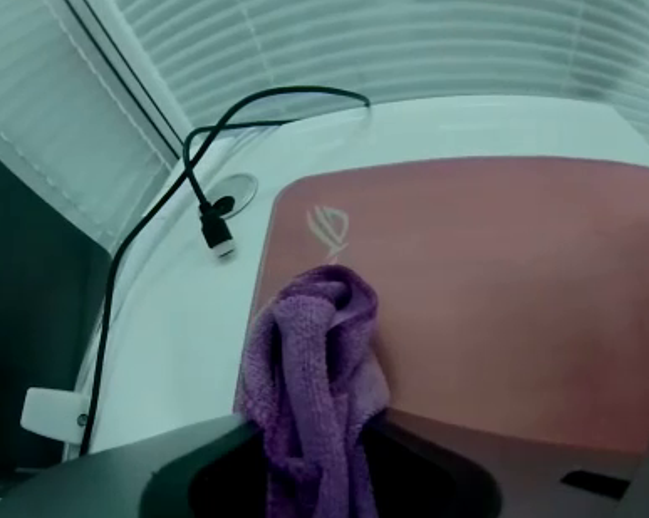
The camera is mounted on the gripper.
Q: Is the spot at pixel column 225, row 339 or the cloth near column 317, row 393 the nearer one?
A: The cloth near column 317, row 393 is nearer.
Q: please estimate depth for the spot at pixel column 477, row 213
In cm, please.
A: Around 15.7 centimetres.
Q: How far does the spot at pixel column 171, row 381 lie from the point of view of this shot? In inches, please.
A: That's 5.6 inches.
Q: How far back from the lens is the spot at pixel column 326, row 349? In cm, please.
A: Close to 9.1 centimetres.
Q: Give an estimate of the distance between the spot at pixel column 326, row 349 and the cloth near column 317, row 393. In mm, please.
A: ~18 millimetres
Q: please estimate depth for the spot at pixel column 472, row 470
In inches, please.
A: 1.9 inches or so.
